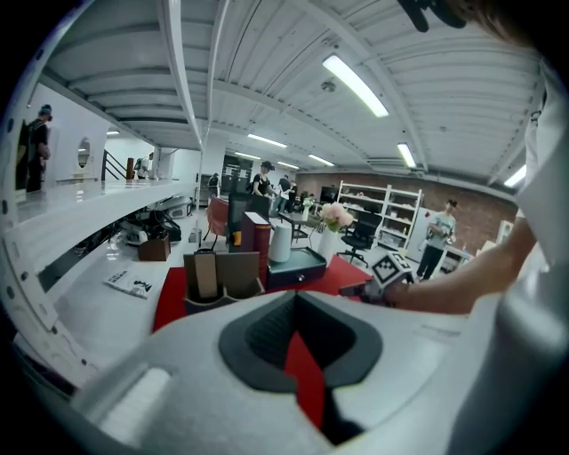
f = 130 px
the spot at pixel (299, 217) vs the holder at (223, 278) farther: The spot at pixel (299, 217).
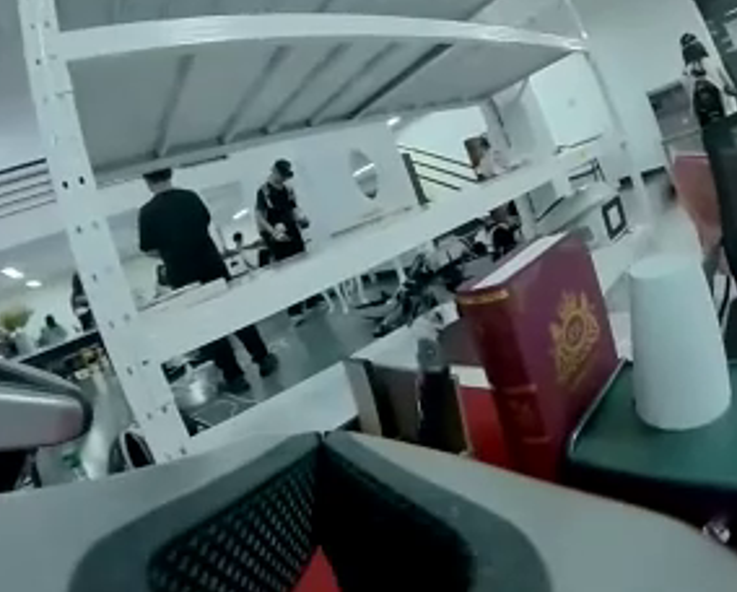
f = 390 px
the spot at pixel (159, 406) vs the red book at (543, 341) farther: The spot at pixel (159, 406).
